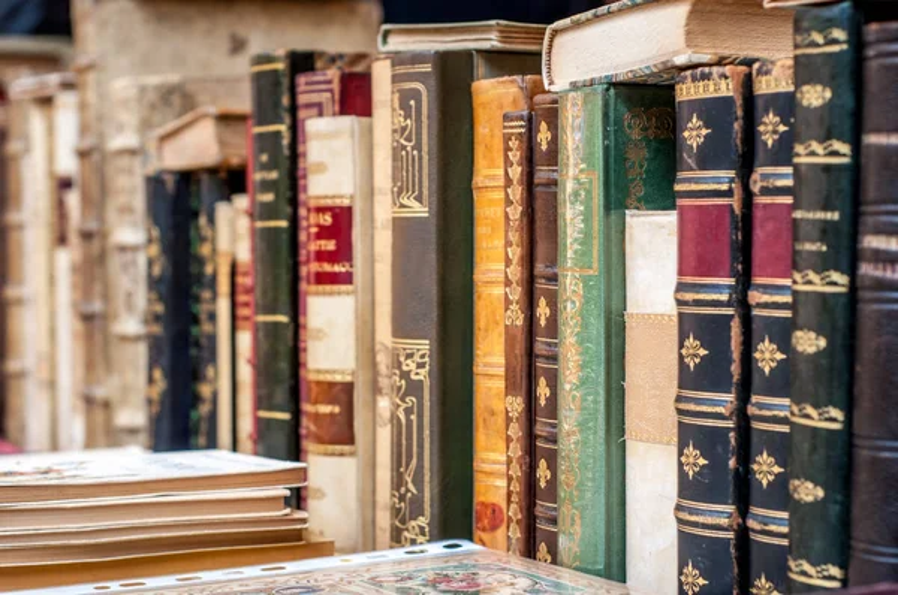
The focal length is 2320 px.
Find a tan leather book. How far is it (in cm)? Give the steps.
Location: (380, 292)
Endpoints: (380, 59), (385, 547)
Size in pixels = √((385 − 380)² + (547 − 59)²) = 488 px
True size ≈ 24.0 cm
Depth = focal length × true size ÷ size in pixels = 2320 × 24.0 ÷ 488 = 114.1 cm
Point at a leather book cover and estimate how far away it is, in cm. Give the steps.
Location: (594, 301)
Endpoints: (581, 570), (621, 85)
Size in pixels = √((621 − 581)² + (570 − 85)²) = 487 px
True size ≈ 21.3 cm
Depth = focal length × true size ÷ size in pixels = 2320 × 21.3 ÷ 487 = 101.5 cm
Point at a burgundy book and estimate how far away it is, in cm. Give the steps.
Location: (318, 105)
Endpoints: (303, 506), (333, 69)
Size in pixels = √((333 − 303)² + (506 − 69)²) = 438 px
True size ≈ 22.2 cm
Depth = focal length × true size ÷ size in pixels = 2320 × 22.2 ÷ 438 = 117.6 cm
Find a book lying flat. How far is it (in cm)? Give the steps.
Location: (461, 36)
Endpoints: (377, 38), (544, 35)
Size in pixels = √((544 − 377)² + (38 − 35)²) = 167 px
True size ≈ 8.0 cm
Depth = focal length × true size ÷ size in pixels = 2320 × 8.0 ÷ 167 = 111.1 cm
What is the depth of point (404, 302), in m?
1.118
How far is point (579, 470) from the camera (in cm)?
102.4
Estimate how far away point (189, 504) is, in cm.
108.3
